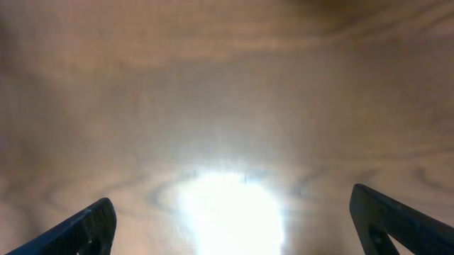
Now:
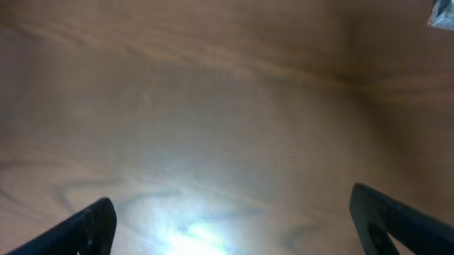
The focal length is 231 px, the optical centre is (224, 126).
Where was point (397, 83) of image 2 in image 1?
[364, 25]
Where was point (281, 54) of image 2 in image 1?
[250, 29]
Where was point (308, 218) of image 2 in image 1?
[309, 167]
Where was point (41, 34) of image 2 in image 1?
[41, 72]
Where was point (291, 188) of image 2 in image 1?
[288, 145]
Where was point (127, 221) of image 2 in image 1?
[161, 206]
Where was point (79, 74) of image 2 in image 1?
[84, 97]
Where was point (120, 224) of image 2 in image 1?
[156, 210]
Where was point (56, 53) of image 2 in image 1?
[59, 85]
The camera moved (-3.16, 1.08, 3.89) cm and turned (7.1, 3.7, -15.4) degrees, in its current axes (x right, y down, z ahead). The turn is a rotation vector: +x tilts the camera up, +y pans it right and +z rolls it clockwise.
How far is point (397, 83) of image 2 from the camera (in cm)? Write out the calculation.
Match in image 1: (364, 25)
Lens distortion: small
Without the rotation = (364, 25) rotated by (-7.1, -3.7, 15.4) degrees = (356, 96)
Parallax in x = 356 - 397 = -41 px
Pixels from centre = 356 - 224 = 132 px
Depth = (focal length × move right - pixels from centre × move ahead) / parallax = (231 × (-3.16) - 132 × 3.89) / (-41) = (-729.96 - 513.48) / (-41) = -1243.44 / (-41) = 30.3 cm
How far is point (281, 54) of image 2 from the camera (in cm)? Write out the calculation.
Match in image 1: (250, 29)
Lens distortion: small
Without the rotation = (250, 29) rotated by (-7.1, -3.7, 15.4) degrees = (254, 69)
Parallax in x = 254 - 281 = -27 px
Pixels from centre = 254 - 224 = 30 px
Depth = (focal length × move right - pixels from centre × move ahead) / parallax = (231 × (-3.16) - 30 × 3.89) / (-27) = (-729.96 - 116.7) / (-27) = -846.66 / (-27) = 31.4 cm
